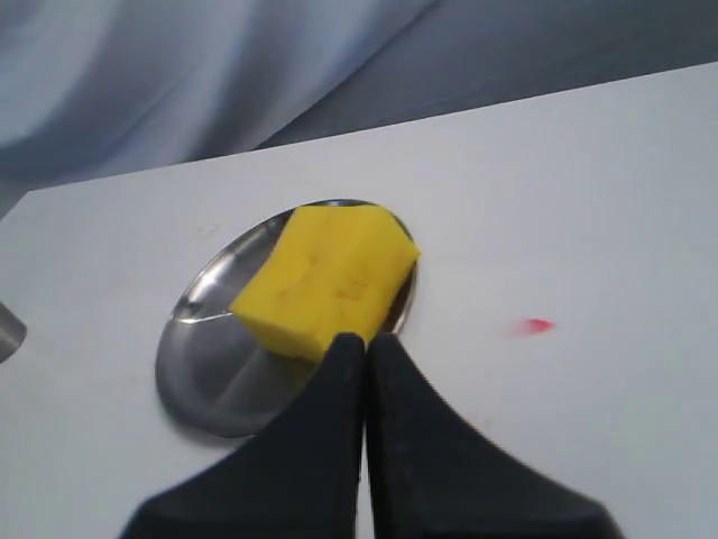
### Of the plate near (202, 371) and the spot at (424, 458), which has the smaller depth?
spot at (424, 458)

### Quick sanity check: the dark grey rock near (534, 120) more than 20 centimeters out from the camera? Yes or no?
not in the image

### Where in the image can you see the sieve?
not in this picture

